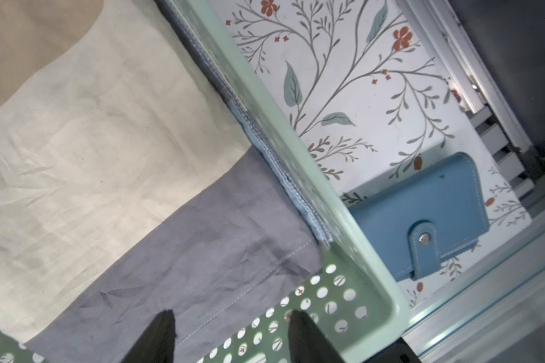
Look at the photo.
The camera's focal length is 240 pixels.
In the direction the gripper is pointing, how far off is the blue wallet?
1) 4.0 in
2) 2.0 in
1
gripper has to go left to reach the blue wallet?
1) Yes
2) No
2
